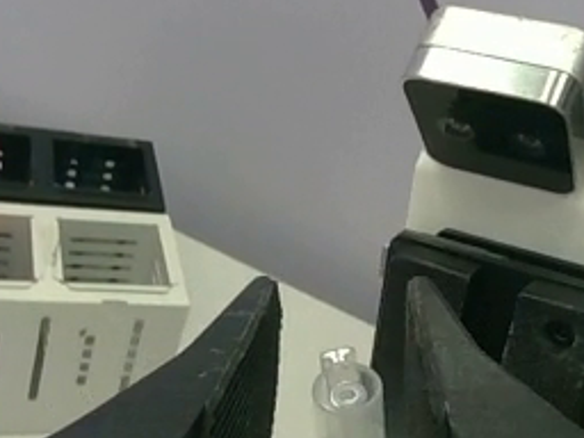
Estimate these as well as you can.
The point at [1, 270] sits 0.657 m from the camera.
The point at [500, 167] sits 0.216 m from the camera.
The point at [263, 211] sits 0.937 m from the camera.
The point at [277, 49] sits 0.856 m from the camera.
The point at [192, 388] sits 0.098 m from the camera.
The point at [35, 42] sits 0.974 m from the camera.
